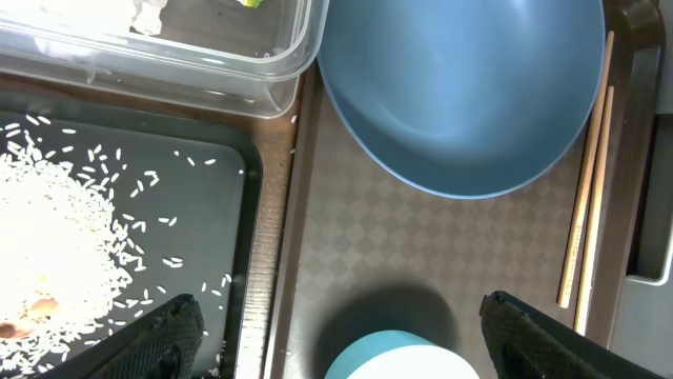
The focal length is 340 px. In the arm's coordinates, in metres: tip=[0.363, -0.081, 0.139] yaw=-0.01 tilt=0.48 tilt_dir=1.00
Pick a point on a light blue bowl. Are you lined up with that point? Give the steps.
Light blue bowl: at (461, 78)
Spot straight below the gripper: (280, 227)
Error right in the image ≈ 0.137 m
Error up in the image ≈ 0.112 m
Image right, in the arm's axes = (cos(yaw), sin(yaw)) = (cos(-0.01), sin(-0.01)) = (1.000, -0.010)
Image up, in the arm's axes = (-sin(yaw), cos(yaw)) = (0.010, 1.000)
Move = error right × image right + error up × image up = 0.137 × (1.000, -0.010) + 0.112 × (0.010, 1.000) = (0.138, 0.111) m
Target = tip + move = (0.363, -0.081) + (0.138, 0.111) = (0.501, 0.030) m
Length of the move = √(0.138² + 0.111²) = 0.177 m
Lined up (within 0.02 m)? 0.177 ≥ 0.02, so no
